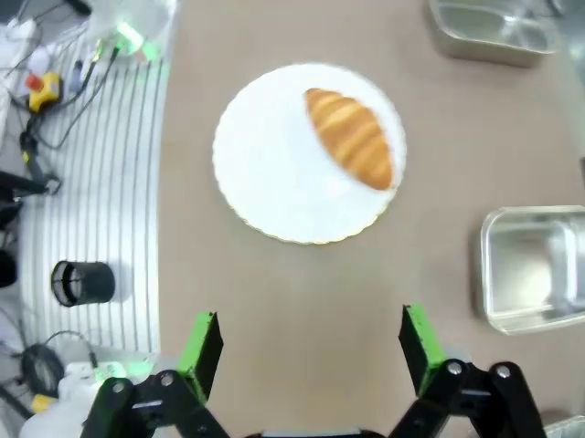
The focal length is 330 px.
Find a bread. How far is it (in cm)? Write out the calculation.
Position in the image: (349, 137)
Edge pixels: (327, 153), (379, 120)
Size in pixels = sqrt((379 - 327)^2 + (153 - 120)^2) = 62 px
Real size ≈ 6.8 cm
Distance from the camera = focal length * real size / size in pixels = 330 * 6.8 / 62 = 36.2 cm
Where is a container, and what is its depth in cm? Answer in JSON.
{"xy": [535, 268], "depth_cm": 32.7}
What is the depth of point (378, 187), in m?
0.34
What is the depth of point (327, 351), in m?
0.35
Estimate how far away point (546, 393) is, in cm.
30.2
